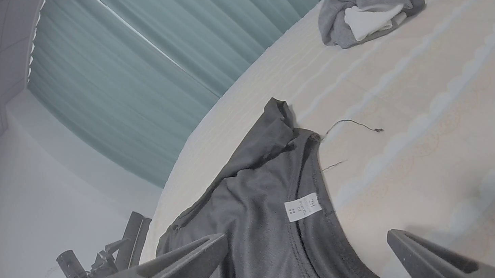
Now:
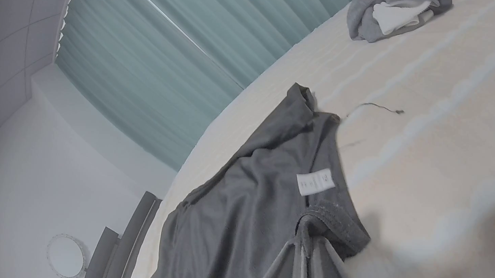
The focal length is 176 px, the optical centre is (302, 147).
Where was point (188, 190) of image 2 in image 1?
[176, 213]
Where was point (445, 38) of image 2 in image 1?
[420, 44]
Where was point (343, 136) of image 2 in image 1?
[325, 156]
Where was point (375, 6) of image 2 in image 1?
[347, 10]
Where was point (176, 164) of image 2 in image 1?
[159, 181]
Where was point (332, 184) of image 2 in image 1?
[319, 208]
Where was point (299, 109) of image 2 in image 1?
[279, 130]
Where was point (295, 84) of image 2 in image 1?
[271, 99]
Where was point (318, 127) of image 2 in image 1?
[300, 148]
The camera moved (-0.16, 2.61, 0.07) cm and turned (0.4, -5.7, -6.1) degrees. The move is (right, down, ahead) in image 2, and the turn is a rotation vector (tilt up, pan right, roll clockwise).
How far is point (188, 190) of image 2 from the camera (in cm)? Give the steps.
In image 1: (176, 213)
Lens distortion: too large to triangulate
Estimated depth: about 50.4 cm
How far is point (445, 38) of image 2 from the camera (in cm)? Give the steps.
In image 1: (420, 44)
Lens distortion: too large to triangulate
Estimated depth: about 16.2 cm
